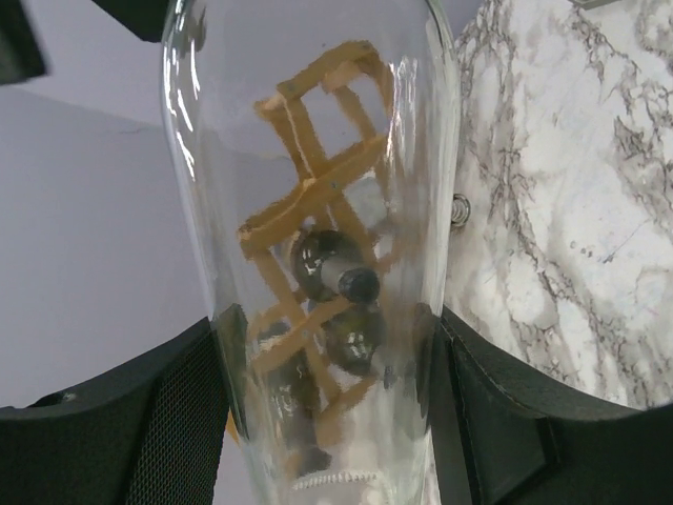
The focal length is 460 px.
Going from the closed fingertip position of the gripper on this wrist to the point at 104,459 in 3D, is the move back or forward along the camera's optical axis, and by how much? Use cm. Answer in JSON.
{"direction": "back", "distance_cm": 8.3}

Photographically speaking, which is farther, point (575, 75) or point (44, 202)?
point (44, 202)

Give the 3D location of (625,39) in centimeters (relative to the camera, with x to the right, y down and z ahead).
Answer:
(22.5, -16.6, 34.5)

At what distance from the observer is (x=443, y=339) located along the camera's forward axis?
118 millimetres

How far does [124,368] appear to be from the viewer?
93mm

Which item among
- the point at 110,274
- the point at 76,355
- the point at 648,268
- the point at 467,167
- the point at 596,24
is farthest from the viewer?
the point at 110,274

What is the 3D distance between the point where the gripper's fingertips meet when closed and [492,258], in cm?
33.3

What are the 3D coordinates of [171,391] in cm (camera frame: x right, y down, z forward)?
(-3.2, 2.7, 9.0)

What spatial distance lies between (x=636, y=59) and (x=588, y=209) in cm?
11.7

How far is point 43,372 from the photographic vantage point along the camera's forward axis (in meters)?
0.582

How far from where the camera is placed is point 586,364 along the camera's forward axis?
31.9cm

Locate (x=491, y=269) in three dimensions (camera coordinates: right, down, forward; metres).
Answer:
(0.153, 0.017, 0.441)

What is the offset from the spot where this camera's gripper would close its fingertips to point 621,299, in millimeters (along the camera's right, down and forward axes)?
(198, 11, 155)

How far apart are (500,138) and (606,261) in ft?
0.653

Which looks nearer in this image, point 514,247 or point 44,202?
point 514,247

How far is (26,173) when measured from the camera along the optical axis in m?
0.692

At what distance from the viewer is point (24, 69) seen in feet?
0.217

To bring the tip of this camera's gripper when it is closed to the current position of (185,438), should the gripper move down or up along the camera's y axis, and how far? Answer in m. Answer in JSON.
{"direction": "down", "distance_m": 0.019}

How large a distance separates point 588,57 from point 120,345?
2.105ft

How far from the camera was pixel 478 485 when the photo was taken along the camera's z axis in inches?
3.43

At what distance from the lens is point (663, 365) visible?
268 millimetres

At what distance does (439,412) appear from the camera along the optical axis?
12.3 centimetres

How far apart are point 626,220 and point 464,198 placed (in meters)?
0.212

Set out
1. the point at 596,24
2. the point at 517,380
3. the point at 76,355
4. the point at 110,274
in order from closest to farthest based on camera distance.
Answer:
the point at 517,380 → the point at 596,24 → the point at 76,355 → the point at 110,274

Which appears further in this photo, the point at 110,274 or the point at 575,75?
the point at 110,274

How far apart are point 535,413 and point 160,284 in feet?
2.282

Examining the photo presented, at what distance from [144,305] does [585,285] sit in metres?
0.576
